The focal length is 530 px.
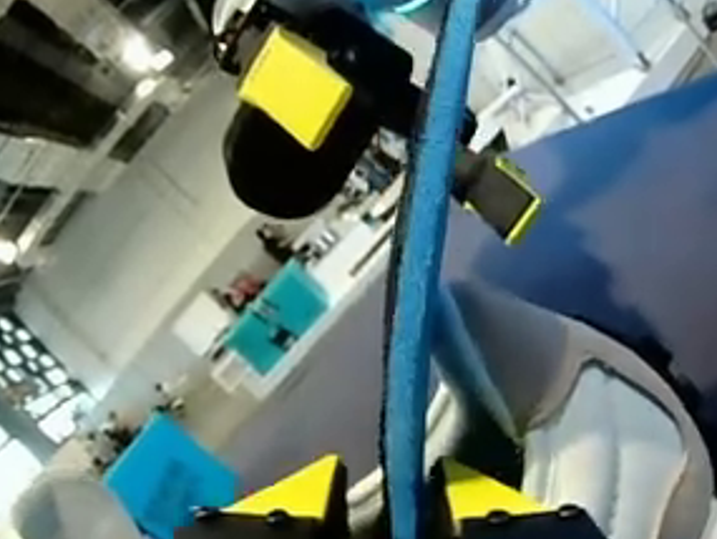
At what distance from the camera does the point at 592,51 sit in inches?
132.77

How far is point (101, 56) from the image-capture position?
239.06 inches

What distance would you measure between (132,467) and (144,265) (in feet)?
22.84

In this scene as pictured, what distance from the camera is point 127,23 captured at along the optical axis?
597.0 centimetres

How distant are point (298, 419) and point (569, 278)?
1.385 feet

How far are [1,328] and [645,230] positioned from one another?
29.284ft

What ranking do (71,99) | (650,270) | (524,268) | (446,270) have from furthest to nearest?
(71,99) > (446,270) > (524,268) > (650,270)

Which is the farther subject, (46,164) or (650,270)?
(46,164)

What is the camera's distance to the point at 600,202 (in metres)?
0.39

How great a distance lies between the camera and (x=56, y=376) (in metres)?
7.25

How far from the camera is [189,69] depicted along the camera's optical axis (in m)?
6.64

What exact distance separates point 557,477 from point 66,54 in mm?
7411

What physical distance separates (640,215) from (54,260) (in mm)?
8189

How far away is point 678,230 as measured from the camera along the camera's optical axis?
0.863 feet

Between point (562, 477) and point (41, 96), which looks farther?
point (41, 96)

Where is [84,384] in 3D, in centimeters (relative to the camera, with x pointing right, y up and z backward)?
(-421.2, -175.7, -726.2)

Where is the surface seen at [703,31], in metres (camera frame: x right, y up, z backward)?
(2.150, 1.497, -2.590)

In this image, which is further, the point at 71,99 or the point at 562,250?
the point at 71,99

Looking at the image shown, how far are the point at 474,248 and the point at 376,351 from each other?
6.37 inches

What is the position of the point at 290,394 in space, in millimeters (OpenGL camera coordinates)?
(-107, -195, -814)

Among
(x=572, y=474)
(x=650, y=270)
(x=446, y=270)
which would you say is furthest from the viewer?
(x=446, y=270)

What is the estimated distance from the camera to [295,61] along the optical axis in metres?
0.16

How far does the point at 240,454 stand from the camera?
76.2 cm
